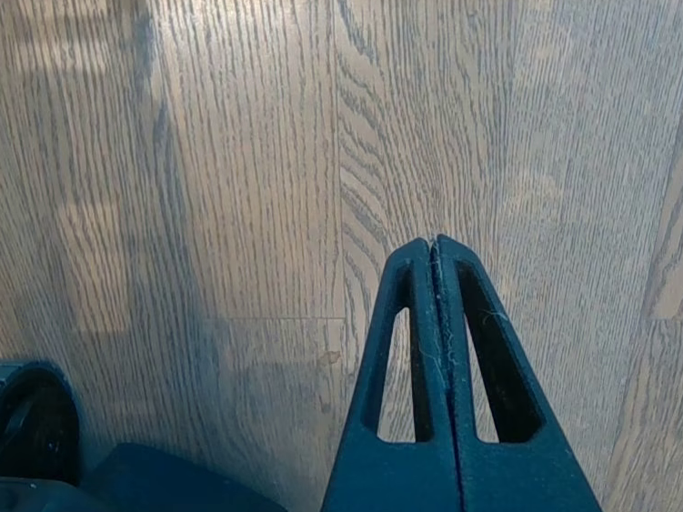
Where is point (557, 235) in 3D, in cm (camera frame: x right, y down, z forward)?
(16.9, -1.5, 44.9)

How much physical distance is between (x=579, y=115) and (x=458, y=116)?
8.7 cm

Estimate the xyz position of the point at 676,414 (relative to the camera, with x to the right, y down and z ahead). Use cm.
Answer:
(29.9, 14.1, 49.6)

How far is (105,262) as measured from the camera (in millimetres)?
502

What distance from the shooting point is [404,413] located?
525mm

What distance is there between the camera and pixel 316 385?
0.524 m

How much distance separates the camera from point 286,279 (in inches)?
19.28

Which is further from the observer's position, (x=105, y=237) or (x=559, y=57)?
(x=105, y=237)

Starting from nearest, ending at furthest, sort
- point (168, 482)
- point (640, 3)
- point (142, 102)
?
1. point (640, 3)
2. point (142, 102)
3. point (168, 482)

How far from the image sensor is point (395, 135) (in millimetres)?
437

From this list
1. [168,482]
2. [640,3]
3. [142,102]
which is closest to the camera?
[640,3]

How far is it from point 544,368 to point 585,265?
0.327 feet

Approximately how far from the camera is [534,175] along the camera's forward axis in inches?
17.11

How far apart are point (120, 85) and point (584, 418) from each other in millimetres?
469

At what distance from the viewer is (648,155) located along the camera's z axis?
16.56 inches

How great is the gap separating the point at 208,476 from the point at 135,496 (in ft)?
0.259

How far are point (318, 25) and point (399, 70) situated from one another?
64 millimetres

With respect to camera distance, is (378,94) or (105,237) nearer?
(378,94)

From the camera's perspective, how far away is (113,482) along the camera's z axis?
1.639ft

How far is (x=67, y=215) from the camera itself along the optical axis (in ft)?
1.603

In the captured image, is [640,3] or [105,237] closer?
[640,3]

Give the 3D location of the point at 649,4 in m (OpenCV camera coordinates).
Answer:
(0.207, -0.169, 0.385)

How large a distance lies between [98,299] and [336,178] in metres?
0.233
